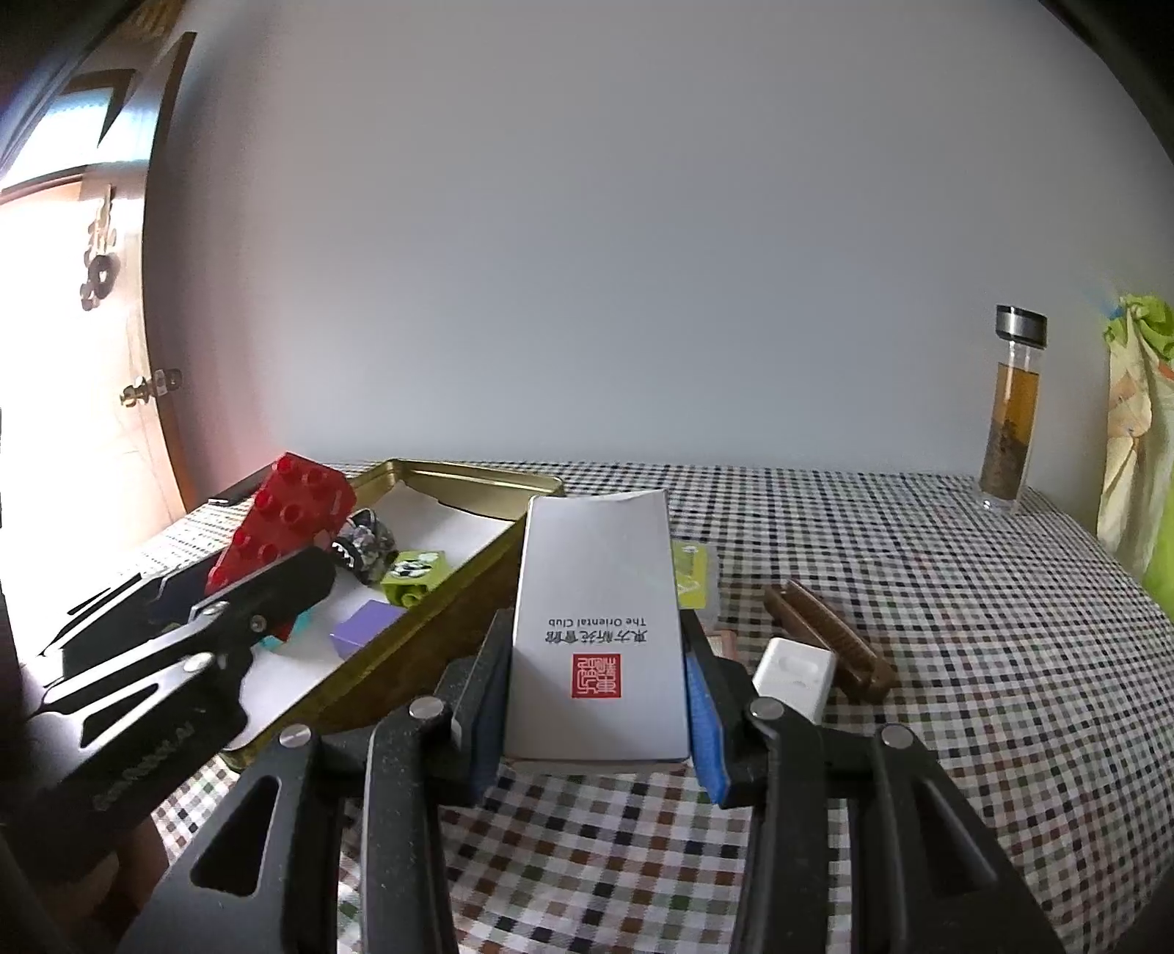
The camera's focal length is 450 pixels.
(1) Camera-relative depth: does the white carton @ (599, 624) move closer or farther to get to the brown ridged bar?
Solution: farther
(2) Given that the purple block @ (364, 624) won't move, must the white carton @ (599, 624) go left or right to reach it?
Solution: left
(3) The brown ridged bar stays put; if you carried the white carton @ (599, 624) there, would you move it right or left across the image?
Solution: right
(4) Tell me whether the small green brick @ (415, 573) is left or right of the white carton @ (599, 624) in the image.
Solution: left
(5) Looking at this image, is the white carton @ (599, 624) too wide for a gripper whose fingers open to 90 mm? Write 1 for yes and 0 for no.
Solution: 0
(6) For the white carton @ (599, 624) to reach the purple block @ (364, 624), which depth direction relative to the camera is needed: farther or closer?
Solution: farther
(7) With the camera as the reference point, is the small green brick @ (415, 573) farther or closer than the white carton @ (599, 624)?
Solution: farther
